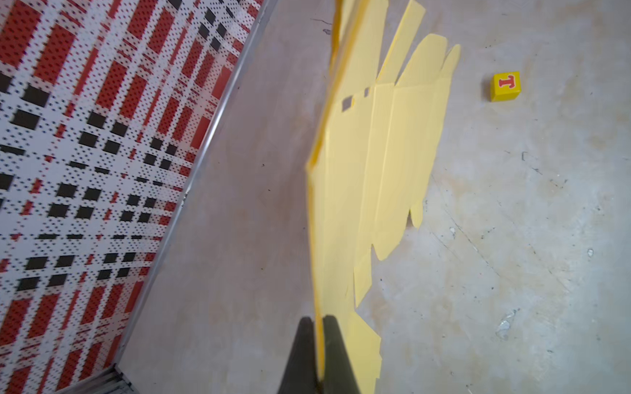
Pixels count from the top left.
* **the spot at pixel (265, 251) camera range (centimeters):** 43
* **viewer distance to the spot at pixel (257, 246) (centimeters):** 44
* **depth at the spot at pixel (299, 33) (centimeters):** 48
